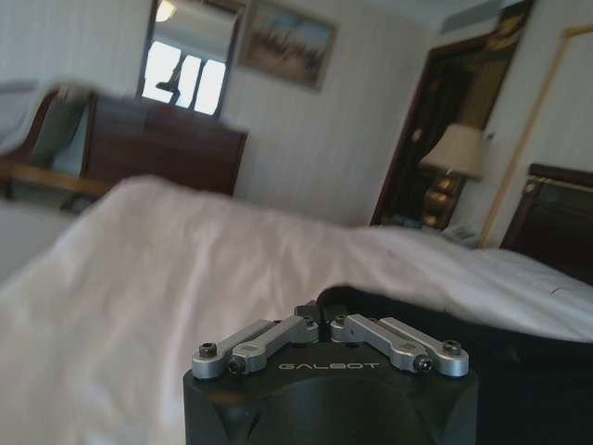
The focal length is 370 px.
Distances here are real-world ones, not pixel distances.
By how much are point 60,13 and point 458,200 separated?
3359 mm

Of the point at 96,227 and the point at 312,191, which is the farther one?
the point at 312,191

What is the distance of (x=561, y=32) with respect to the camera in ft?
7.23

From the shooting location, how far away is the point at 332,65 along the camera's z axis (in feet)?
11.15

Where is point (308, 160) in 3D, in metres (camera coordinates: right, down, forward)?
(0.102, -0.659, 3.619)

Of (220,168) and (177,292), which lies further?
(220,168)

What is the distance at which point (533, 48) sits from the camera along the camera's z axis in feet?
7.77

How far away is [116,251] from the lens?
773 mm

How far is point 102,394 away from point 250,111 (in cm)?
319.4

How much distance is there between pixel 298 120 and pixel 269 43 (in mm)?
710

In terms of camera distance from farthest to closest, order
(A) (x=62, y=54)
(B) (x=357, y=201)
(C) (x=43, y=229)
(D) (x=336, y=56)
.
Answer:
(B) (x=357, y=201) > (D) (x=336, y=56) > (A) (x=62, y=54) > (C) (x=43, y=229)

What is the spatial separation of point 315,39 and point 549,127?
2.07 m

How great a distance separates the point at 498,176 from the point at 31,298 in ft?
8.53

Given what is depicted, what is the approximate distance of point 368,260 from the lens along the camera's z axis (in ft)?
4.14

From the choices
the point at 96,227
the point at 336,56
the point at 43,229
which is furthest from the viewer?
the point at 336,56

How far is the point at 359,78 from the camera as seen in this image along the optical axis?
349.4 centimetres

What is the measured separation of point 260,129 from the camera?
3.42 m

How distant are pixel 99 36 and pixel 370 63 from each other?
7.693 ft

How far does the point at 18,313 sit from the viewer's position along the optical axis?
1.606ft

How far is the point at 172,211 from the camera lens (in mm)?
1199

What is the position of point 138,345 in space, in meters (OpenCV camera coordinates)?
(-0.230, 0.170, 0.525)

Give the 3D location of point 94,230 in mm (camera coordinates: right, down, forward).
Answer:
(-468, 6, 836)

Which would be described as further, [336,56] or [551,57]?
[336,56]
